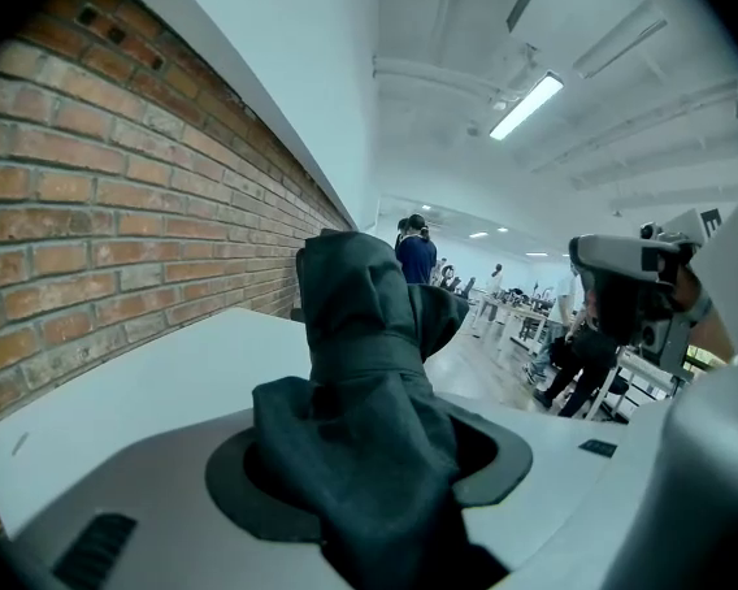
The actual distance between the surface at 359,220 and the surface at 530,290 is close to 5.12 metres.
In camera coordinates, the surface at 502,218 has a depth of 2.90 metres.
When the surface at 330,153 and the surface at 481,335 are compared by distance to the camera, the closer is the surface at 330,153.
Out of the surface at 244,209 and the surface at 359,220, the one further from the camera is the surface at 359,220.
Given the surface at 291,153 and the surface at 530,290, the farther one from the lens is the surface at 530,290.
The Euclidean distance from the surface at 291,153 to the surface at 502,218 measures 3.44 metres.
